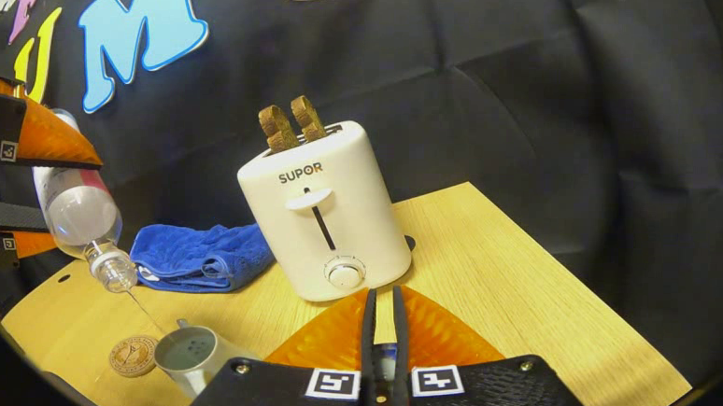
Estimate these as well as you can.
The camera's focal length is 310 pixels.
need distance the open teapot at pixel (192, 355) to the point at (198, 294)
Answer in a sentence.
The Euclidean distance from the open teapot at pixel (192, 355) to the point at (198, 294) measures 219 millimetres.

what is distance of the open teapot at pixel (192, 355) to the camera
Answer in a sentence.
Looking through the camera, the open teapot at pixel (192, 355) is about 150 millimetres away.

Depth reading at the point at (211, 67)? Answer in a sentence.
Measured from the camera, the point at (211, 67) is 392 millimetres away.

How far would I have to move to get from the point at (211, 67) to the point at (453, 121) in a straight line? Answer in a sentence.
The actual distance between the point at (211, 67) and the point at (453, 121) is close to 416 millimetres.

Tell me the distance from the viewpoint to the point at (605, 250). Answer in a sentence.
The estimated depth of the point at (605, 250) from the camera is 377 millimetres.

